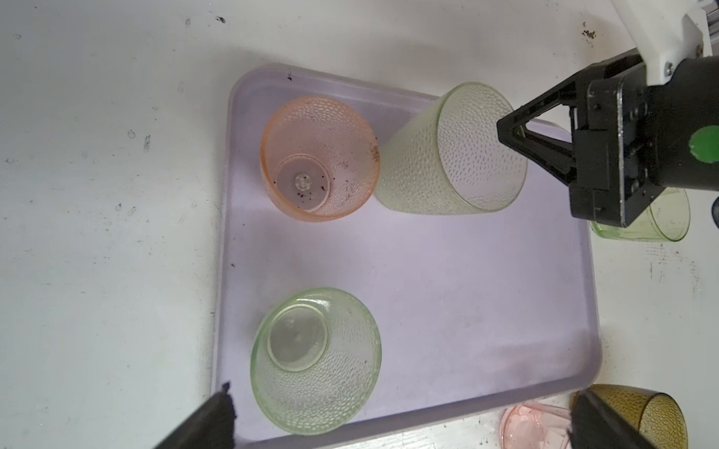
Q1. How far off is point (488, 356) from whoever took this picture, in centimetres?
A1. 33.1cm

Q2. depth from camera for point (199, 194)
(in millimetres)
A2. 273mm

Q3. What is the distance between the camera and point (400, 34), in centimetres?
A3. 34.4cm

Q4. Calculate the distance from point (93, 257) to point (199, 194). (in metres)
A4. 0.071m

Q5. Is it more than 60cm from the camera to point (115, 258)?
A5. nope

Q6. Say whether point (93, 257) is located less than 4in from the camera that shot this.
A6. nope

